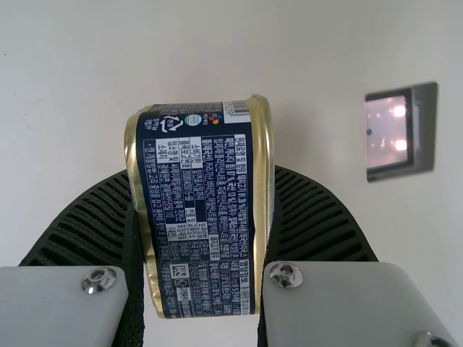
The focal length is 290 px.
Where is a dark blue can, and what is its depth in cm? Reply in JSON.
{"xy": [199, 217], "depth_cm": 9.5}
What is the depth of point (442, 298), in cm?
23.4
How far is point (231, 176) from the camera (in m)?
0.091
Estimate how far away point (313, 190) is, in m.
0.101
